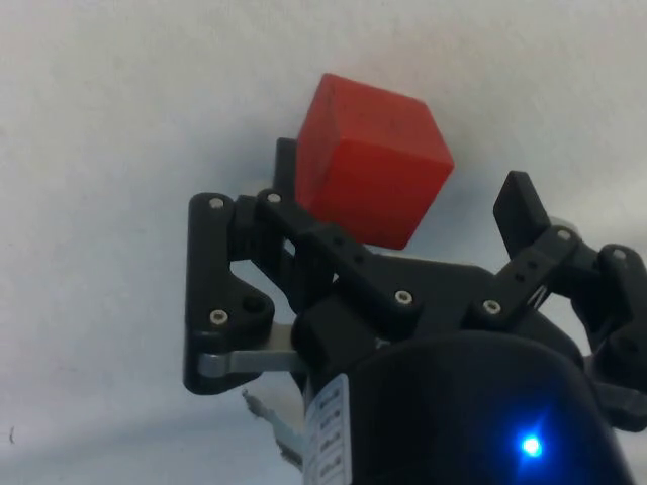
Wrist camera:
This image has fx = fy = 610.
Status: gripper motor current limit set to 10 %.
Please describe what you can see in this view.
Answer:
My black two-fingered gripper reaches up from the bottom of the view with its fingers apart, and a bright blue light glows on its body. A red cube is by the left finger, over a plain whitish surface.
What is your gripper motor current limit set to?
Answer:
My gripper motor current limit is set to 10 %.
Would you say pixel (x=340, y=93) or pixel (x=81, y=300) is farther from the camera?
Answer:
pixel (x=81, y=300)
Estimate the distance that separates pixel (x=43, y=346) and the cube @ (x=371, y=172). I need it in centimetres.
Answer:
22.9 centimeters
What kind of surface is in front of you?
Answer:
A plain, whitish surface.
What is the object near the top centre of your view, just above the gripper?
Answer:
A red cube.
